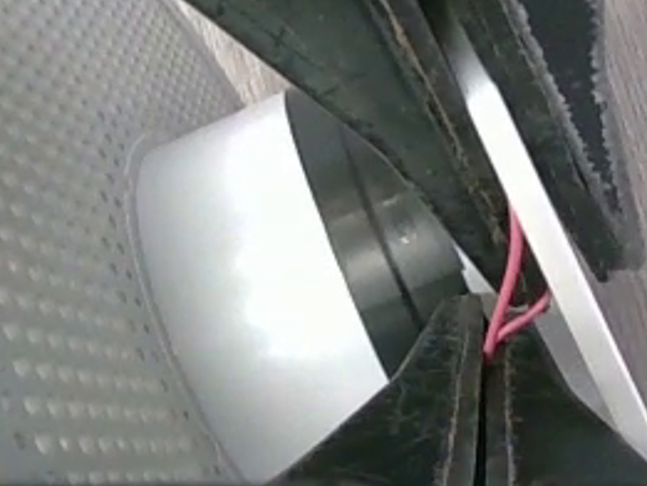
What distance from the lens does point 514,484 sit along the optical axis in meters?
0.079

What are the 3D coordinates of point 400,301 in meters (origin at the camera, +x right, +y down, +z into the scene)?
(0.013, 0.009, 0.158)

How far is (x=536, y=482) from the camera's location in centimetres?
8.1

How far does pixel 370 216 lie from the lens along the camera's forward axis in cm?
16.0

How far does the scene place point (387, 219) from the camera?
16.0 cm

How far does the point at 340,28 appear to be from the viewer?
0.085 m

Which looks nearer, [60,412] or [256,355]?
[60,412]

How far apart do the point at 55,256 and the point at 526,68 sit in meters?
0.074

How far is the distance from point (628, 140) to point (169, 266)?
17.1 cm

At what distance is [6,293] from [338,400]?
0.188 ft

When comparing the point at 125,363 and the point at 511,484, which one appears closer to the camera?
the point at 511,484

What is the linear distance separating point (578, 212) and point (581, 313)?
18 mm

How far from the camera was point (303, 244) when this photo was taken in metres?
0.161

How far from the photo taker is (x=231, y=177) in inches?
6.54

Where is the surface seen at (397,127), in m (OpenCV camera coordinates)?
(0.008, -0.011, 0.097)

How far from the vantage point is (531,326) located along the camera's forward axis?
0.124 meters

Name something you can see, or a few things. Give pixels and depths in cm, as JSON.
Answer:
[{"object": "white perforated disc", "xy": [6, 115], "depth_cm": 13.7}]

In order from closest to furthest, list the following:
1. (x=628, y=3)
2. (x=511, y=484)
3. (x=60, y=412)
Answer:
1. (x=511, y=484)
2. (x=60, y=412)
3. (x=628, y=3)
